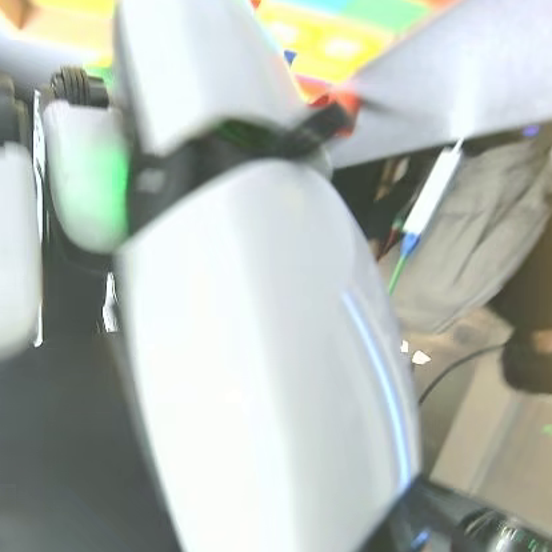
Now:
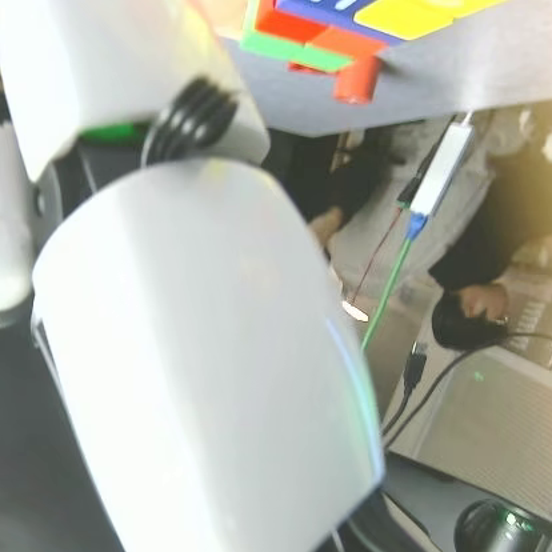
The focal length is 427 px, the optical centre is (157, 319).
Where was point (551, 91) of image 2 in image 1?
[515, 117]
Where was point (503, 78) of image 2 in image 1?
[469, 107]
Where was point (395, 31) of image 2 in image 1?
[326, 72]
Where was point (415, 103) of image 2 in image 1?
[411, 133]
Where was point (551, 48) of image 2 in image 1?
[490, 80]
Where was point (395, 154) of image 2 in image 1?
hidden
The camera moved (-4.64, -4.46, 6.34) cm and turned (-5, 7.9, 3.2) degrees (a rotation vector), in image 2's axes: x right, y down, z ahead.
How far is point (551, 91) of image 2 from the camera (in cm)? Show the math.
Match in image 1: (515, 117)
Lens distortion: too large to triangulate
Depth by eye ~ 27.9 cm
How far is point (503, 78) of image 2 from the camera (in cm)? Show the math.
Match in image 1: (469, 107)
Lens distortion: too large to triangulate
Depth by eye ~ 27.9 cm
